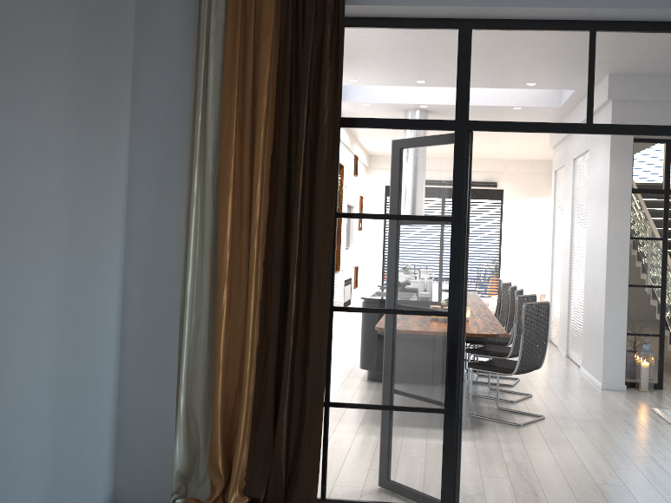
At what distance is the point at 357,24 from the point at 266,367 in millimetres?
1905

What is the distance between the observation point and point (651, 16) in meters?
3.89

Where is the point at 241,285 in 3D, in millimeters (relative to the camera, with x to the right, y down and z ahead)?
(-479, 175, 3983)

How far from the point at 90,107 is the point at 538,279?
13.8 metres

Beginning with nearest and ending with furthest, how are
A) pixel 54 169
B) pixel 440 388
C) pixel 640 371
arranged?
pixel 54 169, pixel 440 388, pixel 640 371

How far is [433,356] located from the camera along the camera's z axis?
416cm

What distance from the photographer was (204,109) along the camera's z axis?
405cm

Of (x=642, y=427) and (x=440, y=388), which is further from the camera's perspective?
(x=642, y=427)

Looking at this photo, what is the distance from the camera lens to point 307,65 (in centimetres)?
387

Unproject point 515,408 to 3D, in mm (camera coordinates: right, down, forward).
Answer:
(1637, 1434, 6973)

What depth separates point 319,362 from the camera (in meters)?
3.81

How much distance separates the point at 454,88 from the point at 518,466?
2624mm

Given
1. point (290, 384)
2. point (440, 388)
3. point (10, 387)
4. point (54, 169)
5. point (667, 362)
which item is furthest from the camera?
point (667, 362)

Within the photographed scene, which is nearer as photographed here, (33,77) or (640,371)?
(33,77)

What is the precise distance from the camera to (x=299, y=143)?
388 centimetres

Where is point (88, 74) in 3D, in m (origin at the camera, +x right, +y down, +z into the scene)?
(-1.15, -0.83, 3.64)

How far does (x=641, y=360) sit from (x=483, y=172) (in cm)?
891

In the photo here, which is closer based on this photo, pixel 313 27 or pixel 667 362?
pixel 313 27

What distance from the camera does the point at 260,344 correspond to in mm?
3974

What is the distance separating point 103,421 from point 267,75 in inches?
76.7

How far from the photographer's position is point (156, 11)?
13.5 feet

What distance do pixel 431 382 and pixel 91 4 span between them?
8.38 ft

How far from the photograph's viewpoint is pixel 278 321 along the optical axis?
393cm
